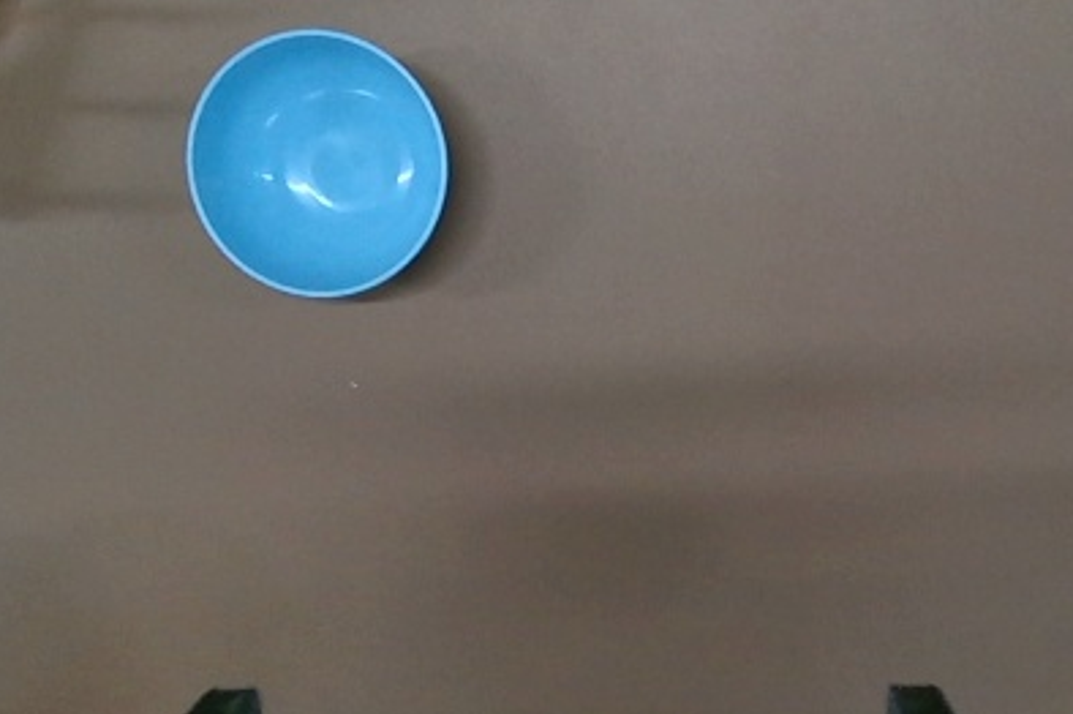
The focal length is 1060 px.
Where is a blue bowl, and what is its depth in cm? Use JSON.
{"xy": [319, 162], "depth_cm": 57.1}
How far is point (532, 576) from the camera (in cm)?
60.6
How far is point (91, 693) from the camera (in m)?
0.631
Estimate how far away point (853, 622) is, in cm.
59.9
